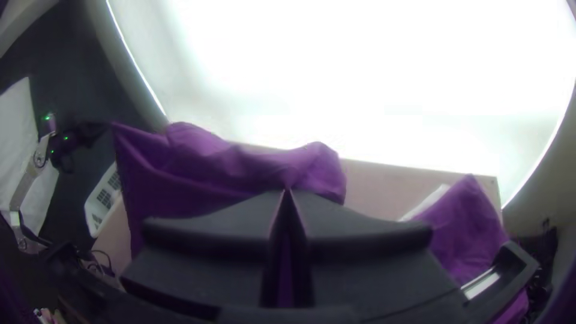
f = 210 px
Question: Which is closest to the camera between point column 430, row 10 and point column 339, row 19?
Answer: point column 430, row 10

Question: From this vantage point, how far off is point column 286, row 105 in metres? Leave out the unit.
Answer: 0.660

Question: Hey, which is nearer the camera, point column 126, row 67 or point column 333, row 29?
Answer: point column 333, row 29

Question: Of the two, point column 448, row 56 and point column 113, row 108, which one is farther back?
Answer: point column 113, row 108

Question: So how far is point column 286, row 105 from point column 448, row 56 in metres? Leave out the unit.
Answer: 0.498

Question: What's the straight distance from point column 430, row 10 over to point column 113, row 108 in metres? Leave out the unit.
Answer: 1.963

